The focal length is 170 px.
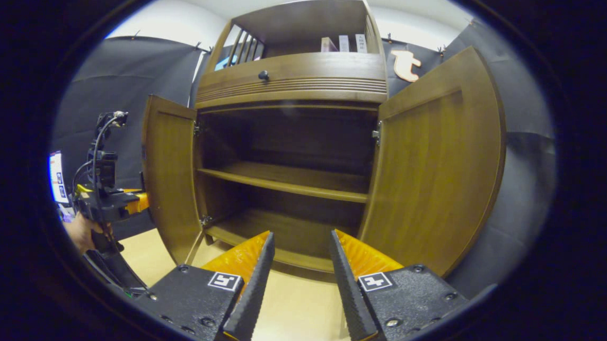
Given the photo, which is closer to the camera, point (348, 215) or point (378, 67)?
point (378, 67)

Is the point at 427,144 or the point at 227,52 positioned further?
the point at 227,52

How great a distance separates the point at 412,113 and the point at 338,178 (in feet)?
1.208

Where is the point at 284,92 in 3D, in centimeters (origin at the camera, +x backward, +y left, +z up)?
(-35.0, 4.4, 20.3)

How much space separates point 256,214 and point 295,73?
68.2 centimetres

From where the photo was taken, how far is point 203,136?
1.644ft

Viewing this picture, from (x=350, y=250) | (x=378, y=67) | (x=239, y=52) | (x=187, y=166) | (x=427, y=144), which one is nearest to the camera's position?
(x=350, y=250)

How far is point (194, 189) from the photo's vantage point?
487mm

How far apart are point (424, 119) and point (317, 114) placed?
0.357 metres

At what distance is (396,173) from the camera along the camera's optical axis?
0.725 ft

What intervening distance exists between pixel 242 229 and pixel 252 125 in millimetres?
537

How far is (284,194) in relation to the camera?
0.774 m

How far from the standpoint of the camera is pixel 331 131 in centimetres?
67.3

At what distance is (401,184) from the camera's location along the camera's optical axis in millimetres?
201

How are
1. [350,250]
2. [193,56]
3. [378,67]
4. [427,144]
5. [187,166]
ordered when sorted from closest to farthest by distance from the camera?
[350,250]
[427,144]
[378,67]
[187,166]
[193,56]

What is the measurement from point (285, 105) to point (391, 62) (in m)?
0.920

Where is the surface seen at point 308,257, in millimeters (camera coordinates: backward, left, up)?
(-497, -17, -332)

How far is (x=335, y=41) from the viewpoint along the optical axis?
55.5 cm

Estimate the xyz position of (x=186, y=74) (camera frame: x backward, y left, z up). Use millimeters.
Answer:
(-880, 922, 850)

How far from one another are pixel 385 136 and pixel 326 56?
26.1cm

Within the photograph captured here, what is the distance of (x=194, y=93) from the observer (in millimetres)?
1000

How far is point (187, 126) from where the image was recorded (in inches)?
16.16

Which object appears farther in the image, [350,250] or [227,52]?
[227,52]
